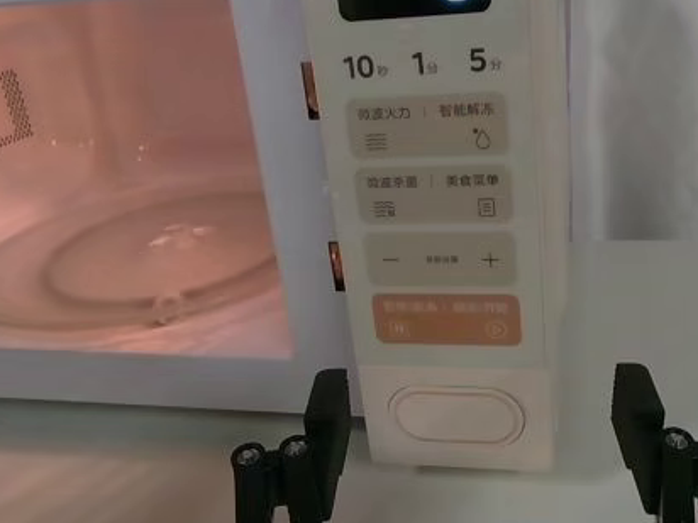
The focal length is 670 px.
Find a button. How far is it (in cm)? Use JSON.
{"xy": [454, 415], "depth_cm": 27.7}
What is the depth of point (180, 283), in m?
0.395
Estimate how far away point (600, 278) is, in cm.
46.1
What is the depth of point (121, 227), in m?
0.479
